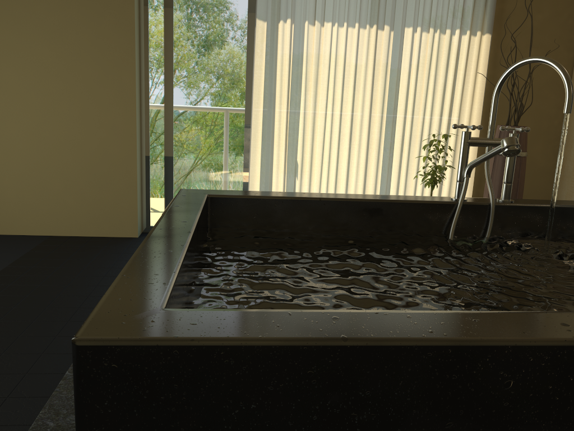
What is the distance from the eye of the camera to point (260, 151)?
3.70 metres

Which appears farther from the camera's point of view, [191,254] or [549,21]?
[549,21]

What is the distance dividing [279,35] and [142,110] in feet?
3.85

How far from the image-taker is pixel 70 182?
12.0ft

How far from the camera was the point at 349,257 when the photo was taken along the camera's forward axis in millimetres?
1352

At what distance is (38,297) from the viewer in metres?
2.58

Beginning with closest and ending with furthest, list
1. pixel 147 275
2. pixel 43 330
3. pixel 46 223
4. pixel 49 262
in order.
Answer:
pixel 147 275
pixel 43 330
pixel 49 262
pixel 46 223

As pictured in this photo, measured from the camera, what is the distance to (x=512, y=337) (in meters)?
0.64

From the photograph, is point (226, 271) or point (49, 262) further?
point (49, 262)

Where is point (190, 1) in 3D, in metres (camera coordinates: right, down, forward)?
(-0.71, -1.51, 3.64)

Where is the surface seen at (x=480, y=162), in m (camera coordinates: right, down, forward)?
(0.60, -0.14, 1.55)

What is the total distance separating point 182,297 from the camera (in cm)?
90

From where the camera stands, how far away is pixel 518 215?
1645 mm

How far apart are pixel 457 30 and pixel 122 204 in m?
2.80

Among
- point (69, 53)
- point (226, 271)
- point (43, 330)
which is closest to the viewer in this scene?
point (226, 271)

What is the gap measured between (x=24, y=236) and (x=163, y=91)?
4.88 ft

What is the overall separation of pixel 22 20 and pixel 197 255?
3077 mm

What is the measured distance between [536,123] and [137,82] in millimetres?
3060

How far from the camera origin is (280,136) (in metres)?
3.68

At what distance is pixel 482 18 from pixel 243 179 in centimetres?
215

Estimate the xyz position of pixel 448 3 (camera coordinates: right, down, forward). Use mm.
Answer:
(1166, -1480, 3595)

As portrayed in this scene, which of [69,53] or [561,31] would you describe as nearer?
[69,53]

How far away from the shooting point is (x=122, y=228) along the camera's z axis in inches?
148
